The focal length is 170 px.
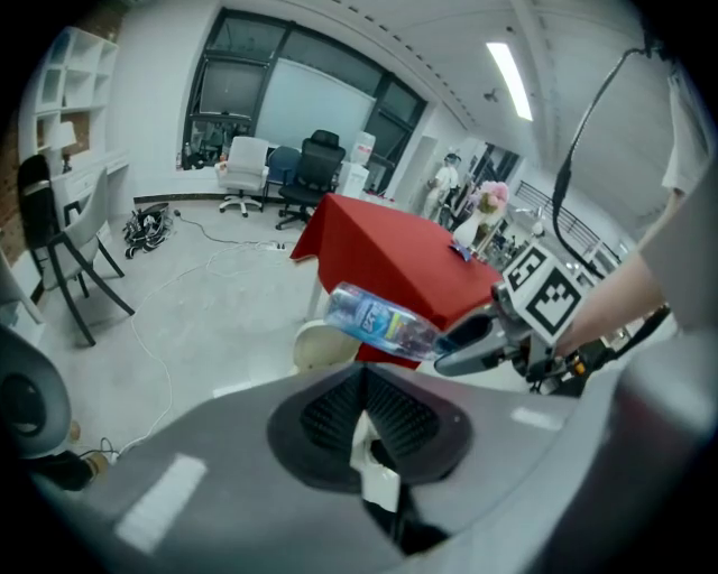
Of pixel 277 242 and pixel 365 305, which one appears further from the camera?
pixel 277 242

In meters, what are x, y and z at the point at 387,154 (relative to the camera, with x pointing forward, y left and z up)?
(2.893, -0.545, 2.481)

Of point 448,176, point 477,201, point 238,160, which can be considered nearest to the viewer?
point 477,201

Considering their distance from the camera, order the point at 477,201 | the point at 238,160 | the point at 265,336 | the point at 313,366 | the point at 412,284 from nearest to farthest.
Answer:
the point at 412,284 < the point at 313,366 < the point at 477,201 < the point at 265,336 < the point at 238,160

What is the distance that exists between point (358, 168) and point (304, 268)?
1702mm

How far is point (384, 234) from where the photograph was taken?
45.7cm

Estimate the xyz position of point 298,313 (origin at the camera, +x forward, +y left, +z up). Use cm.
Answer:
(106.8, 40.4, -22.9)

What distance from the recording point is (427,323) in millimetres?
210

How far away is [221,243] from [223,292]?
587mm

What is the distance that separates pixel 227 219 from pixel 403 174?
3051 millimetres

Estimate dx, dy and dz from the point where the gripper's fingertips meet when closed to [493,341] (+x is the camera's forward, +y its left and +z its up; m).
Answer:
(0.047, -0.144, -0.018)

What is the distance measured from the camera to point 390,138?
2.658 metres

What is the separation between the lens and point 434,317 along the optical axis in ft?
0.905

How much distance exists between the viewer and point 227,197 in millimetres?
1706

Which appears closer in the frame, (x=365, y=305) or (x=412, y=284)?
(x=365, y=305)

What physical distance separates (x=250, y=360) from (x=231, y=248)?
1011mm

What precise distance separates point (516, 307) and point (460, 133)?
4.707 m

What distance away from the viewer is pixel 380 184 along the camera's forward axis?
3388 mm

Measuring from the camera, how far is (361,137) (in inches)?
75.79

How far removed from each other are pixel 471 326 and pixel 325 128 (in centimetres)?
308.9

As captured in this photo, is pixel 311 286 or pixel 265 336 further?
pixel 311 286

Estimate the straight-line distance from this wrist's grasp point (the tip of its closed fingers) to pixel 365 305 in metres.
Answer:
0.097

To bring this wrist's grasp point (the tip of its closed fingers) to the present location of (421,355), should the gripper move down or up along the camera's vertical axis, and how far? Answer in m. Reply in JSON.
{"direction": "down", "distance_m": 0.047}

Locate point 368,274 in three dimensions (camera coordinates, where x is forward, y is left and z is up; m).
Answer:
(0.417, -0.021, 0.012)

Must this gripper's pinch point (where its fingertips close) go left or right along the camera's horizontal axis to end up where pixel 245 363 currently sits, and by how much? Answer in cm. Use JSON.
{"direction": "left", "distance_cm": 59.4}

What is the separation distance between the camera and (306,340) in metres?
0.378

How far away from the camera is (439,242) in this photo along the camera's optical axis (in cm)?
65.2
